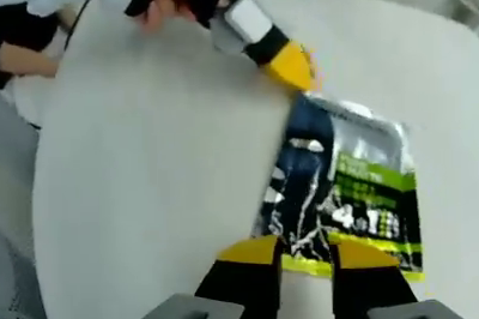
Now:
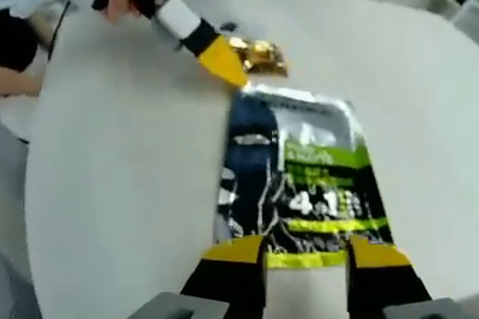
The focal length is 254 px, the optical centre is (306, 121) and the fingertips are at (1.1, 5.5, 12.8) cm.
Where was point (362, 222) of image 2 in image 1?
[397, 244]
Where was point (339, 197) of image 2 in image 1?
[380, 216]
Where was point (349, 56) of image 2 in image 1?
[379, 62]
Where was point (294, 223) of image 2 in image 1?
[334, 234]
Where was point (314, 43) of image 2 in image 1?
[345, 46]
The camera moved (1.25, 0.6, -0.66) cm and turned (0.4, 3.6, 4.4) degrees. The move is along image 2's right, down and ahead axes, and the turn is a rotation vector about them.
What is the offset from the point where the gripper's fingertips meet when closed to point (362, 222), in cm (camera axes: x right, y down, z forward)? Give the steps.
Same point in image 1: (397, 244)
Lens distortion: too large to triangulate
Estimated depth ≈ 16.7 cm
Right of the camera ≈ 4.0 cm
Down from the camera ≈ 7.1 cm
Offset = (right, down, depth) − fingertips = (4.0, 7.1, 16.7) − (1.1, 5.5, 12.8) = (2.9, 1.6, 3.9) cm
If I closed now, would that point be between the fingertips? no
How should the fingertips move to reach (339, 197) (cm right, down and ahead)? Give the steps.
Same point in image 1: (380, 216)
Lens distortion: too large to triangulate
Estimated depth ≈ 17.7 cm
Right of the camera ≈ 2.4 cm
Down from the camera ≈ 5.5 cm
Offset = (right, down, depth) − fingertips = (2.4, 5.5, 17.7) − (1.1, 5.5, 12.8) = (1.3, 0.0, 4.9) cm
If I closed now, would that point be between the fingertips? no
